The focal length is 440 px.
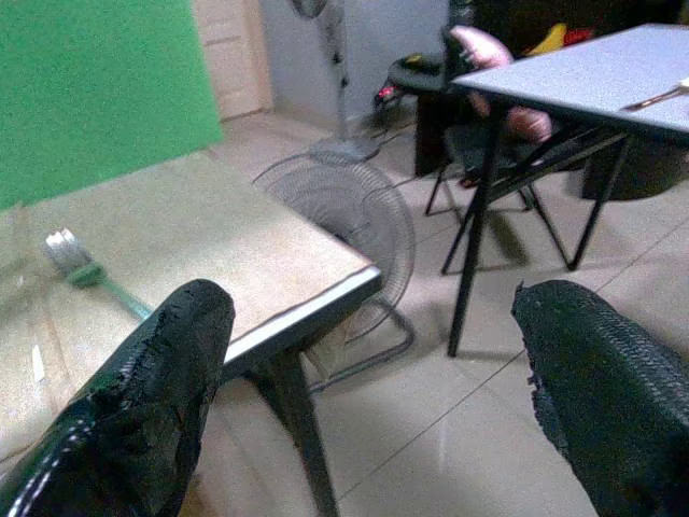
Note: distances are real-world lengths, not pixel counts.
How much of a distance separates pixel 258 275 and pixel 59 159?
0.29 meters

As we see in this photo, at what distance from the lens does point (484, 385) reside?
0.97 metres

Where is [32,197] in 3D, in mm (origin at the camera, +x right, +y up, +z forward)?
(-330, 60, 460)

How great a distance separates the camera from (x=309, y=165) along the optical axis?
92.4cm

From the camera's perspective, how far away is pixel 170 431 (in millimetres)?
67

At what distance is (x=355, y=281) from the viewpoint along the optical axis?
12.77 inches

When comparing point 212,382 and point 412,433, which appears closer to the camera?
point 212,382

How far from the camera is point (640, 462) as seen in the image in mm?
61

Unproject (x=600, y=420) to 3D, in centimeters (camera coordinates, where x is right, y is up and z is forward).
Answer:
(4.0, -2.6, 6.9)

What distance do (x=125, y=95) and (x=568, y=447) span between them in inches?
20.46

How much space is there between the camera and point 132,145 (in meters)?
0.49

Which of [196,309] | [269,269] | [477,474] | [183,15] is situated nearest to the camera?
[196,309]

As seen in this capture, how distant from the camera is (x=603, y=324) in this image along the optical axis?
7.3cm

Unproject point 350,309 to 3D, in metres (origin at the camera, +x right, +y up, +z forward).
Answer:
(0.004, -0.041, 0.321)

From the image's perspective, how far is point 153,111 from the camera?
49.0 cm

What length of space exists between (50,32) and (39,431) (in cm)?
36.5

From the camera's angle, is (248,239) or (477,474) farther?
(477,474)

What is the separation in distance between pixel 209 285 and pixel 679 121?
0.61 m

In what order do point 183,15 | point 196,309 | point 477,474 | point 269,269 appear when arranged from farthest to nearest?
point 477,474
point 183,15
point 269,269
point 196,309

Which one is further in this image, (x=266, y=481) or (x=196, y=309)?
(x=266, y=481)

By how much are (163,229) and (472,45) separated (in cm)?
92.1

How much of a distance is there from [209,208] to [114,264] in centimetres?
10.5

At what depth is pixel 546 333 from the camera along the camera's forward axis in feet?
0.28
